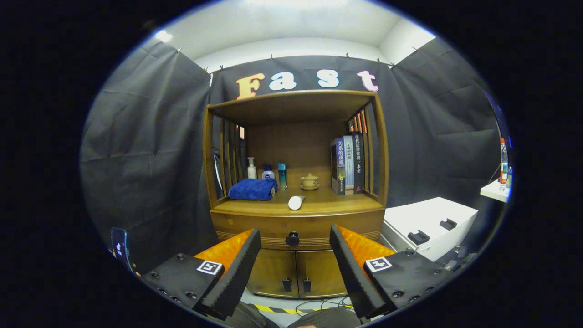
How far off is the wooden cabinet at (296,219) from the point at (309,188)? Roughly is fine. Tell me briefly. It's about 30cm.
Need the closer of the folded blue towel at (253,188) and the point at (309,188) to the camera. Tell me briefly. The folded blue towel is nearer.
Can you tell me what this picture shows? It shows a fisheye view of a wooden cabinet holding books, bottles and a blue cloth, with colourful letters spelling "Fast" above it, dark curtains around it and gripper jaws in front.
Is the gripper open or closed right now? The gripper is open, with its two jaws spread apart.
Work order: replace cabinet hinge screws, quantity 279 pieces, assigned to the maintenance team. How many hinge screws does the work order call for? The work order calls for 279 pieces.
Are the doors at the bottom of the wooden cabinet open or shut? The lower cabinet doors are shut.
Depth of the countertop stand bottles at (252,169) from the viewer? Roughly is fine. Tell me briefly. 76cm.
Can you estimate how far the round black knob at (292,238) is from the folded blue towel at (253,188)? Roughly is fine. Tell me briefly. My estimate is 28cm.
